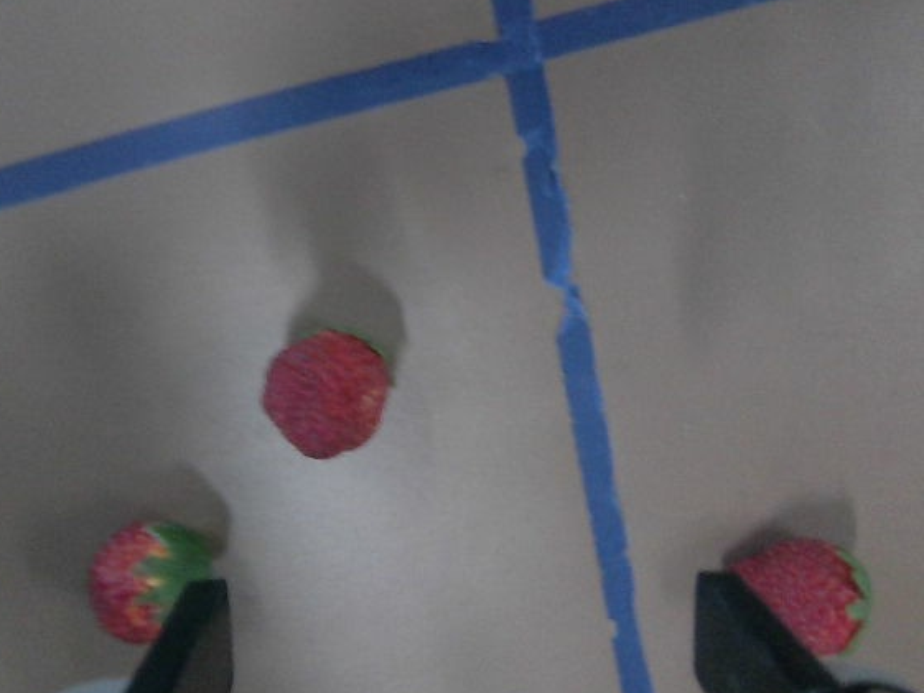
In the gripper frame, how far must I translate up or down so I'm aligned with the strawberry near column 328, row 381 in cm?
up: 4.1
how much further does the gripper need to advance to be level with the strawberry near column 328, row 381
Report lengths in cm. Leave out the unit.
2.2
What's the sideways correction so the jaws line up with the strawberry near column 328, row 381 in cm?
left: 2.9
